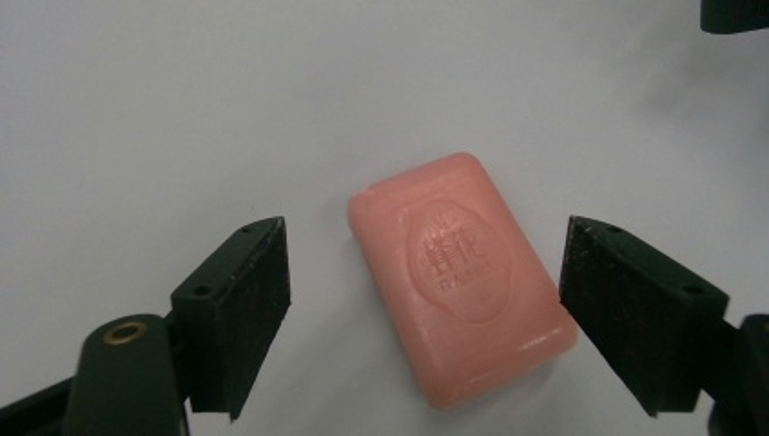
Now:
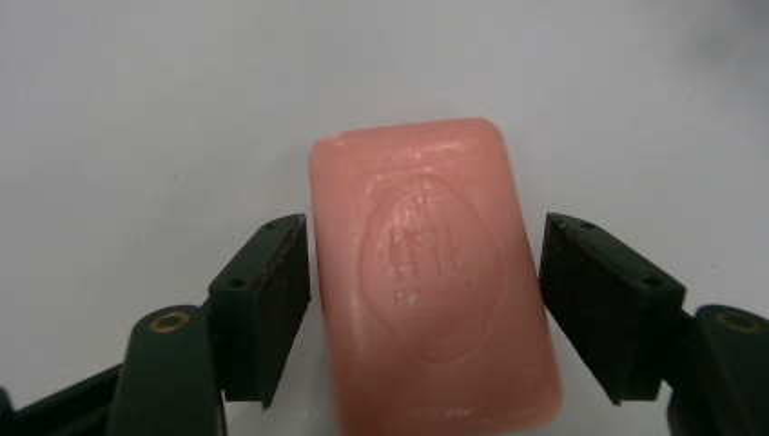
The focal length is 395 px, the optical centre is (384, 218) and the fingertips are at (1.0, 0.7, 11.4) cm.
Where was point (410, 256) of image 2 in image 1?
[443, 256]
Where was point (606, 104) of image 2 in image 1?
[578, 144]
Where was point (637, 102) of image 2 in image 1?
[604, 142]
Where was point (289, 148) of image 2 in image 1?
[328, 204]
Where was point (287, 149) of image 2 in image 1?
[327, 206]
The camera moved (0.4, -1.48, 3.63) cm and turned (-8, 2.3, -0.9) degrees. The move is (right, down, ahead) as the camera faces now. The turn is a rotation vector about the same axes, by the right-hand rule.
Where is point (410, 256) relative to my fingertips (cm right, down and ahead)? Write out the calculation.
Match in image 1: (443, 256)
Lens distortion: small
Corrected for the turn = (443, 256) rotated by (8, -2.3, 0.9) degrees = (426, 201)
Parallax in y = 201 - 256 = -55 px
Pixels from centre = 201 - 218 = -17 px
Depth = (focal length * move down - pixels from centre * move ahead) / parallax = (395 * (-1.48) - (-17) * 3.63) / (-55) = (-584.6 - (-61.71)) / (-55) = -522.89 / (-55) = 9.5 cm
Right of the camera = (x - centre x) * depth / focal length = (410 - 384) * 9.5 / 395 = 0.6 cm
Down from the camera = (y - centre y) * depth / focal length = (256 - 218) * 9.5 / 395 = 0.9 cm
From the fingertips = (right, down, depth) - fingertips = (0.6, 0.9, 9.5) - (1.0, 0.7, 11.4) = (-0.4, 0.2, -1.9) cm
Between the fingers? yes
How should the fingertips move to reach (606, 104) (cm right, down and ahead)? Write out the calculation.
Match in image 1: (578, 144)
Lens distortion: small
Corrected for the turn = (578, 144) rotated by (8, -2.3, 0.9) degrees = (567, 90)
Parallax in x = 567 - 606 = -39 px
Pixels from centre = 567 - 384 = 183 px
Depth = (focal length * move right - pixels from centre * move ahead) / parallax = (395 * 0.4 - 183 * 3.63) / (-39) = (158 - 664.29) / (-39) = -506.29 / (-39) = 13.0 cm
Right of the camera = (x - centre x) * depth / focal length = (606 - 384) * 13.0 / 395 = 7.3 cm
Down from the camera = (y - centre y) * depth / focal length = (104 - 218) * 13.0 / 395 = -3.8 cm
From the fingertips = (right, down, depth) - fingertips = (7.3, -3.8, 13.0) - (1.0, 0.7, 11.4) = (6.3, -4.5, 1.6) cm
Between the fingers? no
